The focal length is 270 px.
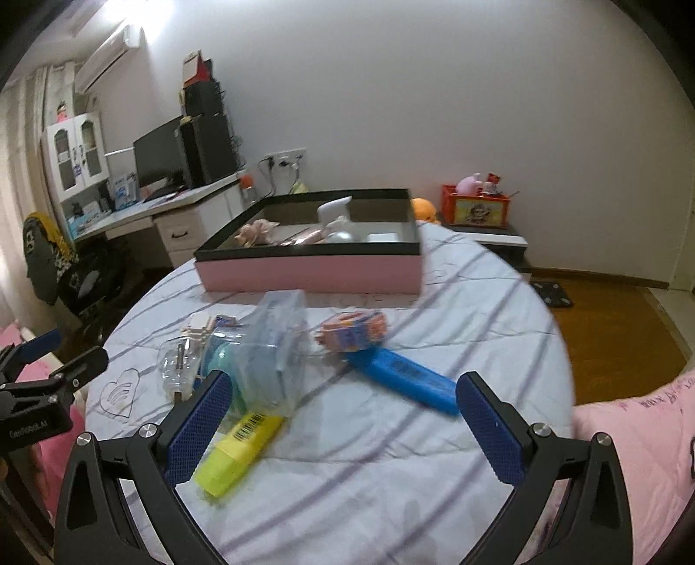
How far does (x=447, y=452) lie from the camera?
0.139 metres

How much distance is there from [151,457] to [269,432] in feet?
0.394

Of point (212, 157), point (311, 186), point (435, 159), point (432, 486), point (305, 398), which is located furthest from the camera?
point (311, 186)

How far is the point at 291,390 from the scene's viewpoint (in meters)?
0.169

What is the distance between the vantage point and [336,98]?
1.088 m

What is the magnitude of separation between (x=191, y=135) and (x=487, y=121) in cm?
148.5

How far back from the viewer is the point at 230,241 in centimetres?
37.5

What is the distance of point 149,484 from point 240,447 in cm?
11.7

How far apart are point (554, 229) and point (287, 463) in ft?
6.036

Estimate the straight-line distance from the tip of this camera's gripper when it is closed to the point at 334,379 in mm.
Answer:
78

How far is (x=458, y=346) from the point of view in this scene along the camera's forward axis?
0.210m

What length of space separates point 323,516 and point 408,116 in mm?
1463

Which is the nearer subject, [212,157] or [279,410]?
[279,410]

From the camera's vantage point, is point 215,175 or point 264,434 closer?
point 264,434

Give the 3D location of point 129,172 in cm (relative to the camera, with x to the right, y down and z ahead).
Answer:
(-169.5, -100.1, 146.0)

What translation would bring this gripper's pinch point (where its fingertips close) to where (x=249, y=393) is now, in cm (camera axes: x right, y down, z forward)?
(-5.5, 2.0, 1.6)

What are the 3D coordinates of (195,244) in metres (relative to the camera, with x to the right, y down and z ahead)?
(-0.691, -0.250, 1.115)

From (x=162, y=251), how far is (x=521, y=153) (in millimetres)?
2674

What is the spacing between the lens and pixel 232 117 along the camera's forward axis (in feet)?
3.924

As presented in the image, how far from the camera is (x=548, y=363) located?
17.5cm

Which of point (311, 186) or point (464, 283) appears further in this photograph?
point (311, 186)

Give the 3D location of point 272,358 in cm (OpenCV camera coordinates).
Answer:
(-4.1, 3.6, 15.4)

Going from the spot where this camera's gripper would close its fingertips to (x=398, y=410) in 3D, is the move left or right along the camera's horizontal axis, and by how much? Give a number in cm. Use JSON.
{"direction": "right", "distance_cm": 3.8}

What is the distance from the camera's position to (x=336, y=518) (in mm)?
113

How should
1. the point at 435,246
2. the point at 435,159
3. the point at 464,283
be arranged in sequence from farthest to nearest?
the point at 435,159
the point at 435,246
the point at 464,283

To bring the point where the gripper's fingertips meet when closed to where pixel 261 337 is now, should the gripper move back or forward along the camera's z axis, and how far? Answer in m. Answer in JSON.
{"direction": "forward", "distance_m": 0.033}

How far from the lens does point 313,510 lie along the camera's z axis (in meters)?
0.118
